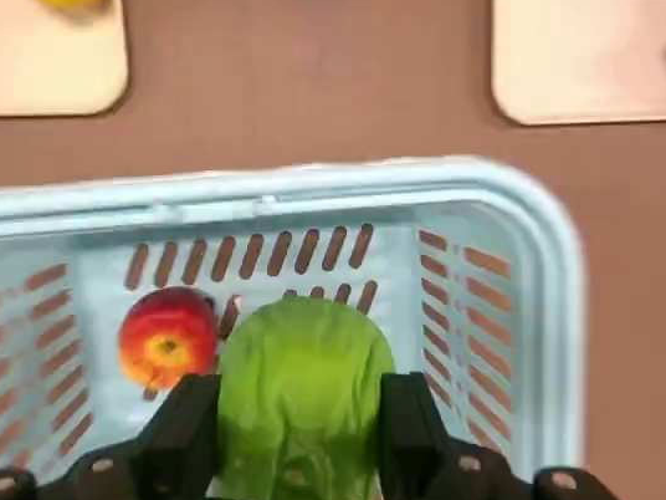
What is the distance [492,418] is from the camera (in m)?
0.286

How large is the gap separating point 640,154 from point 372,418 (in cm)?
38.7

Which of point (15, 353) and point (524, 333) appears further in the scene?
point (15, 353)

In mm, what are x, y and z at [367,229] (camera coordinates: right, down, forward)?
(27, -17, 382)

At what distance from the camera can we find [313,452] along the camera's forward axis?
0.121 metres

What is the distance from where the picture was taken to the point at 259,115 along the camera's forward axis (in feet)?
1.173

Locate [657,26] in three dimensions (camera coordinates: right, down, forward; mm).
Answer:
(261, -179, 378)

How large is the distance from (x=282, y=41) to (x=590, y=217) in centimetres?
28.9

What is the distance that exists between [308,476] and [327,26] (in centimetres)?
32.0

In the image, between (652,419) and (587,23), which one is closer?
(587,23)

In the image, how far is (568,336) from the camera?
223 millimetres

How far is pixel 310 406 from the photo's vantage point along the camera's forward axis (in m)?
0.122

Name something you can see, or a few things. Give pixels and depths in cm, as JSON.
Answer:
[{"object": "red apple", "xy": [164, 337], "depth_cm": 32.0}, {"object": "green apple", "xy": [302, 397], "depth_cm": 12.3}]

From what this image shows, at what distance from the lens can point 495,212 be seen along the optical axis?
0.715 ft

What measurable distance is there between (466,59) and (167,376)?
1.050ft

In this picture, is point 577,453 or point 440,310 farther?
point 440,310

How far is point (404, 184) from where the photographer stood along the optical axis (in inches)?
7.94

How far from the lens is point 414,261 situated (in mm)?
384
